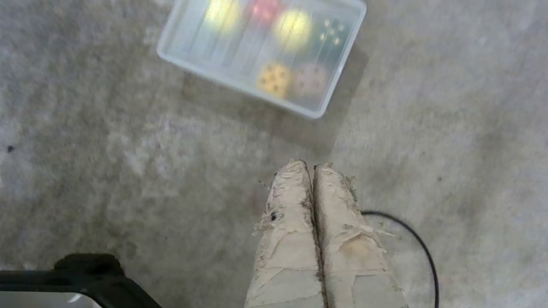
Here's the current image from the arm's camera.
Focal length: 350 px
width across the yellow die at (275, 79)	5 centimeters.
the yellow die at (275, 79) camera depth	52 centimeters.
